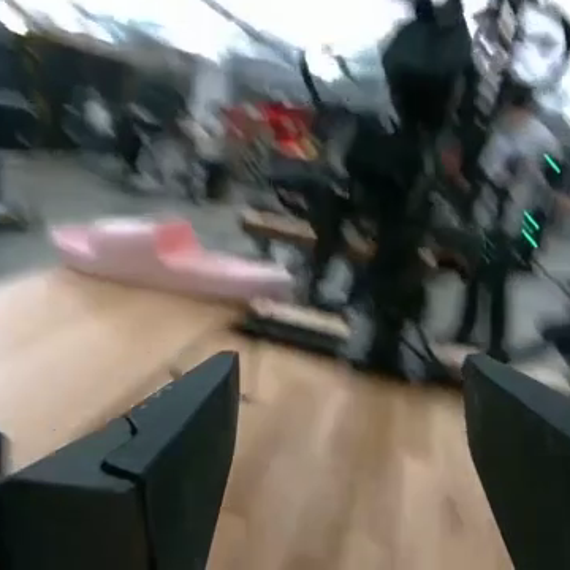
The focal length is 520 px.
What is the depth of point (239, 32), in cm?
450.2
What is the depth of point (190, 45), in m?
4.520
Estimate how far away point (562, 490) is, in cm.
6.9
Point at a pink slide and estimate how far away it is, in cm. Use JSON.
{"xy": [144, 252], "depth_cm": 50.0}
